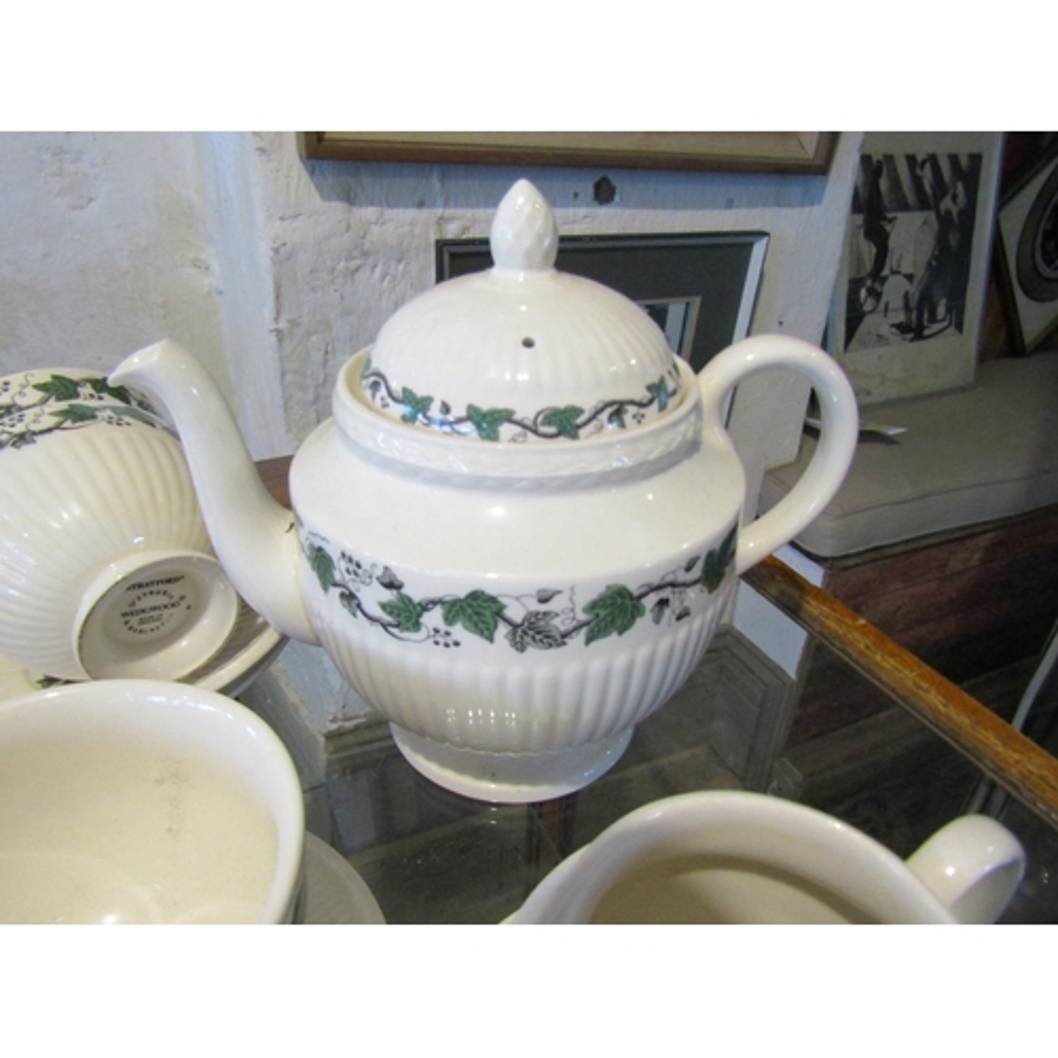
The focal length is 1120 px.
To fit around the white ceramic teapot at (504, 511), the fingers should spread 210 mm.
To fit around the teapot lid at (521, 345), the fingers should spread 99 mm.
From where the picture was taken, the teapot lid at (521, 345) is about 366 mm away.
Weighing the teapot foot at (511, 767) against the white ceramic teapot at (504, 511) for camera distance, the nearer is the white ceramic teapot.
The real-world distance between the white ceramic teapot at (504, 511) and the teapot foot at (511, 767) is approximately 124 mm.
